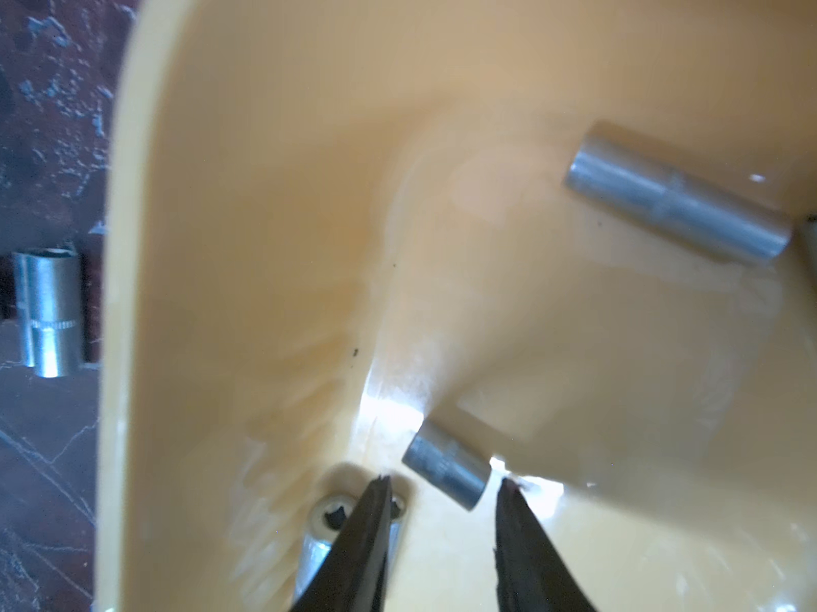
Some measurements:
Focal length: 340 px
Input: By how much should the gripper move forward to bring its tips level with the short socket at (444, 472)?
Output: Approximately 9mm.
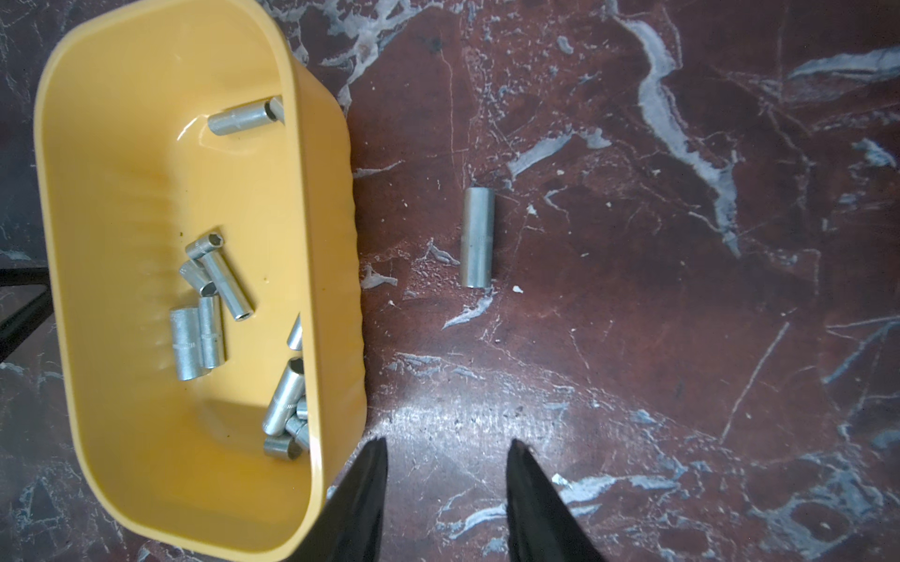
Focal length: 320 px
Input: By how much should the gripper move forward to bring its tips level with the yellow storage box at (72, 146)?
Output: Approximately 124mm.
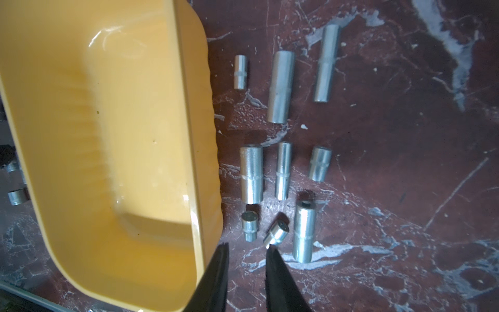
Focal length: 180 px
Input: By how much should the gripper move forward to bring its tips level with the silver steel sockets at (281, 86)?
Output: Approximately 75mm.
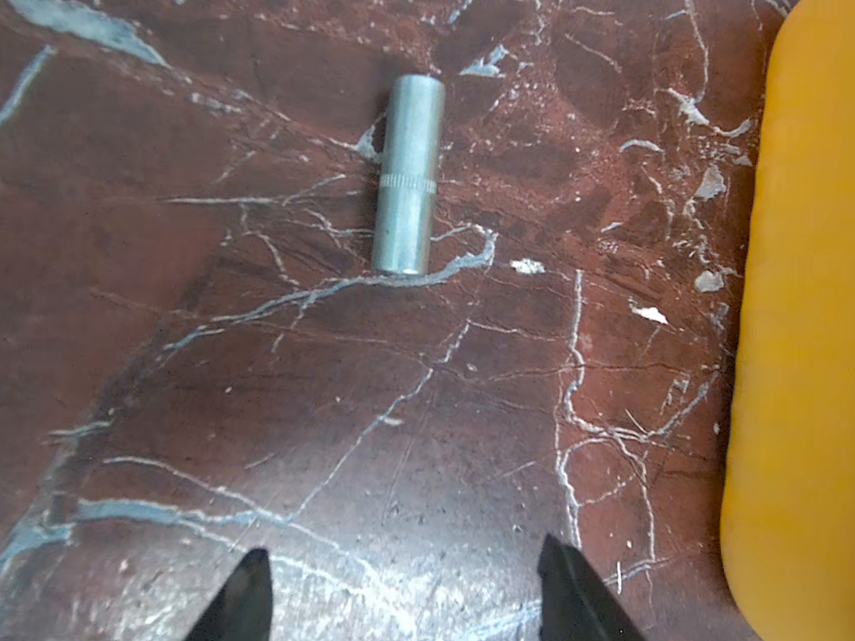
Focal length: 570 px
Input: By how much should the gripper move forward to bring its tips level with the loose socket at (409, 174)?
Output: Approximately 74mm.
